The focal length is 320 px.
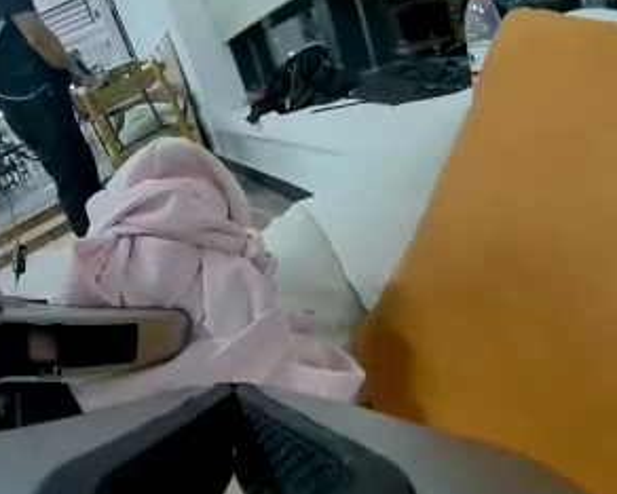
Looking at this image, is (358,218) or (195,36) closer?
(358,218)

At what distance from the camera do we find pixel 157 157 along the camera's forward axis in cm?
20.7

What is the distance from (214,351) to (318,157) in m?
0.866

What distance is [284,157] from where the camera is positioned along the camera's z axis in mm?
1165

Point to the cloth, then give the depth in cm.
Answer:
(182, 233), 18.3 cm

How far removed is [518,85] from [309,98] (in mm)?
895

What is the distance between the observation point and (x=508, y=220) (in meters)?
0.188

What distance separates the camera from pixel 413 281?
0.925 ft

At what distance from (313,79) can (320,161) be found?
0.307 metres

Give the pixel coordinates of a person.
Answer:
(26, 62)

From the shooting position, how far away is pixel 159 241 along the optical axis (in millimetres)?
179

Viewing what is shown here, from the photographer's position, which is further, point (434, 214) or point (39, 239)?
point (39, 239)

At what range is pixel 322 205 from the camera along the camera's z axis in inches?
16.98

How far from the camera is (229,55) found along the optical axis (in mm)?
1557

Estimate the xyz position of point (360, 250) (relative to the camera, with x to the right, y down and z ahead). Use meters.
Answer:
(0.061, 0.004, 0.380)

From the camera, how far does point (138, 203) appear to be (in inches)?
7.04

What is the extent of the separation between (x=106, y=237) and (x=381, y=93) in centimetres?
75.6

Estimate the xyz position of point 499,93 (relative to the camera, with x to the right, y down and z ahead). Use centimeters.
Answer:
(14.1, -10.6, 20.7)

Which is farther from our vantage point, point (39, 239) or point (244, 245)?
point (39, 239)
